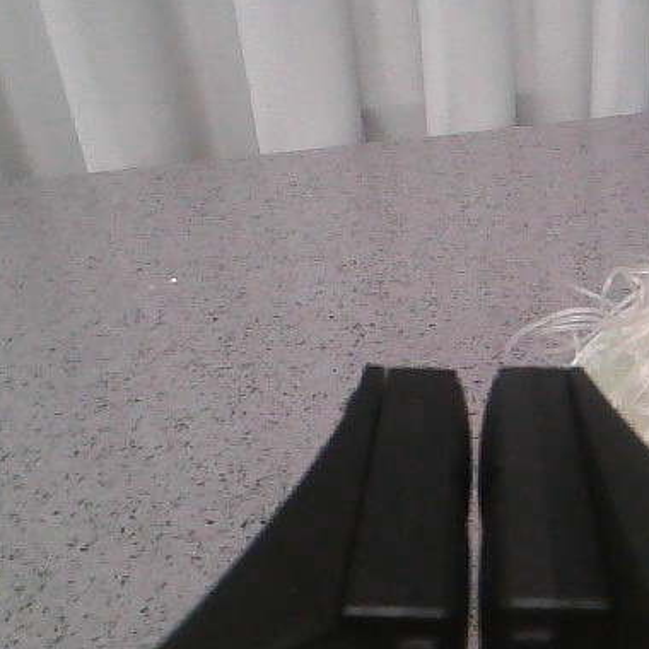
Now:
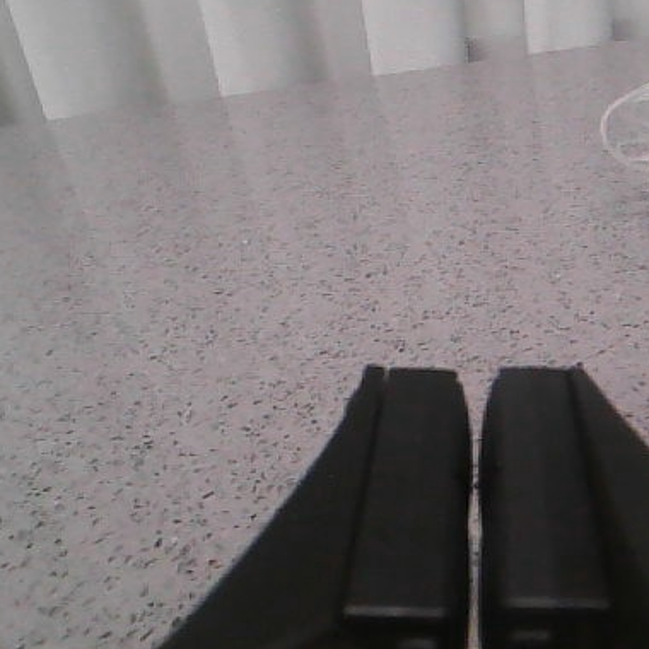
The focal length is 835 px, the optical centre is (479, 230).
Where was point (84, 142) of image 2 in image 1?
out of view
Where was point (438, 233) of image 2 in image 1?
hidden
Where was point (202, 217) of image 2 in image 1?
[57, 398]
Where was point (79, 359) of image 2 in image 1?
out of view
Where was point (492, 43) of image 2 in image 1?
[390, 112]
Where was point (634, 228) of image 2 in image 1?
hidden
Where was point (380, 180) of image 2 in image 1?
[263, 346]
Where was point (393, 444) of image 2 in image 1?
on the gripper
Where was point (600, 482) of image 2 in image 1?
on the gripper
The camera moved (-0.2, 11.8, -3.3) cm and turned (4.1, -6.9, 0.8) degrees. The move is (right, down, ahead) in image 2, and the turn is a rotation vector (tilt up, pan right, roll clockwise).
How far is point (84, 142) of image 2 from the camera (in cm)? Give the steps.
Match in image 1: out of view, so can't triangulate
Depth: about 62.2 cm
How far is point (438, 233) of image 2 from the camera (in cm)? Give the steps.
Match in image 1: hidden, so can't triangulate
Depth: about 38.5 cm
